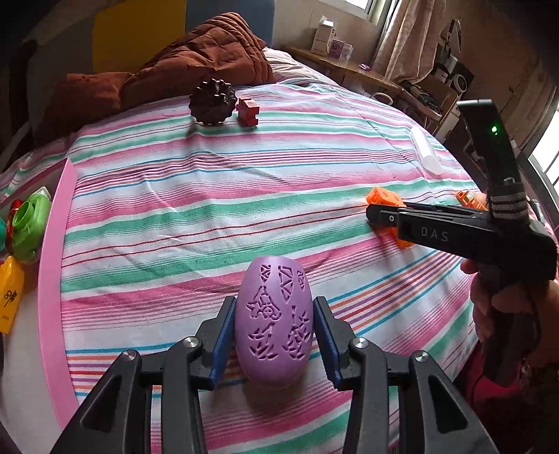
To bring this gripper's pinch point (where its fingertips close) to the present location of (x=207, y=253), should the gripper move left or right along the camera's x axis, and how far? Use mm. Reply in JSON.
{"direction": "left", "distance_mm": 48}

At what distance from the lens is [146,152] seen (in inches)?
7.78

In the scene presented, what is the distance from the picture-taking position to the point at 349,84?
788mm

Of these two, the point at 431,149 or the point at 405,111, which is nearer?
the point at 431,149

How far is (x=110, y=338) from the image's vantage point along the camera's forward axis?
9.9 centimetres

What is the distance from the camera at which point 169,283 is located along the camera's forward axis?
13.1cm

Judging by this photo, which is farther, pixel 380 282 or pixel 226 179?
pixel 226 179

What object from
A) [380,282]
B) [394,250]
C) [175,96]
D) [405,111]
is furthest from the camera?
[405,111]

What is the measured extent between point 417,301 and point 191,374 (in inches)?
7.22

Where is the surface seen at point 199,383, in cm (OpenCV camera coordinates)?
(-2.8, 5.2, 6.4)

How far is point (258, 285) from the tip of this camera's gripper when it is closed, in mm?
28

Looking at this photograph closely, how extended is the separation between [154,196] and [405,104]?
1.806m

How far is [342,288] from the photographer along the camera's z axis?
153 millimetres

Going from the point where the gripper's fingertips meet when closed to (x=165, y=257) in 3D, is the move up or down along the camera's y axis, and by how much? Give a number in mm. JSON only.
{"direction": "up", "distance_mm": 25}

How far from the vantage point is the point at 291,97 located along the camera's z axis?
1.110 feet

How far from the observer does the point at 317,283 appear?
0.152 meters

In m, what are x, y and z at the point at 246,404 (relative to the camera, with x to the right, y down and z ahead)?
(-0.016, 0.092, 0.097)

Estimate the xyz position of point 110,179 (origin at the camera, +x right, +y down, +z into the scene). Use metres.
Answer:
(-0.170, -0.067, 0.167)

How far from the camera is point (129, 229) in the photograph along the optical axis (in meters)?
0.145

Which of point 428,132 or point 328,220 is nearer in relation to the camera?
point 328,220

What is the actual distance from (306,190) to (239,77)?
1.013 feet

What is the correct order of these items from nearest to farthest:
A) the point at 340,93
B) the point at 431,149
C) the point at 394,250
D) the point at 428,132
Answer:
the point at 394,250
the point at 431,149
the point at 340,93
the point at 428,132

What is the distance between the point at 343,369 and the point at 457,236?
0.314ft

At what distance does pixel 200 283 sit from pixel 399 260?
0.173 meters

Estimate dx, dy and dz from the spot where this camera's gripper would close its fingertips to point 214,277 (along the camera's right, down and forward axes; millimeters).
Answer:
(-40, -12, 9)

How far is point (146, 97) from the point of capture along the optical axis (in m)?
0.248

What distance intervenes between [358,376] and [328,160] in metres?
0.240
